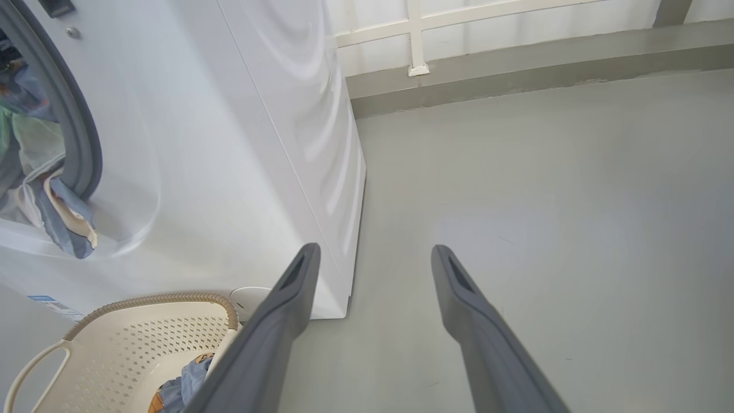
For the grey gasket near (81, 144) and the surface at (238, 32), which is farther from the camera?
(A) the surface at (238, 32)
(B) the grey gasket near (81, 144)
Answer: B
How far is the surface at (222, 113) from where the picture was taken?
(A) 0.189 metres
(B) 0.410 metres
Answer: A
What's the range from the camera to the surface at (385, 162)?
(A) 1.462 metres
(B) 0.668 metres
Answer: B
